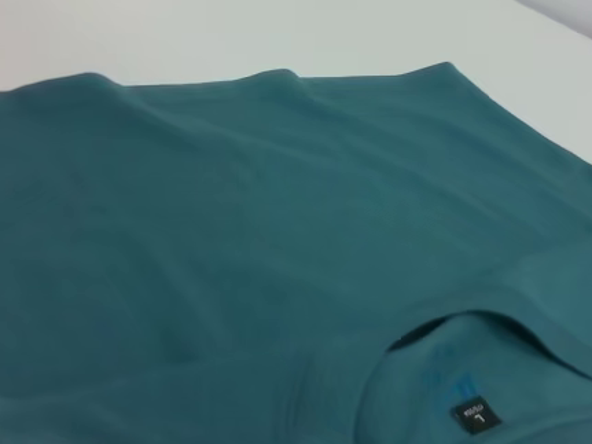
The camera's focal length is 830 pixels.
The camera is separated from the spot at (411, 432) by 32.4 cm.
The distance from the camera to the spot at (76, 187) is 40.9 cm.
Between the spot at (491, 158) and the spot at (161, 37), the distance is 25.0 cm.
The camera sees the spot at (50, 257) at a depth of 35.8 cm.
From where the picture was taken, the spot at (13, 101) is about 46.8 cm away.
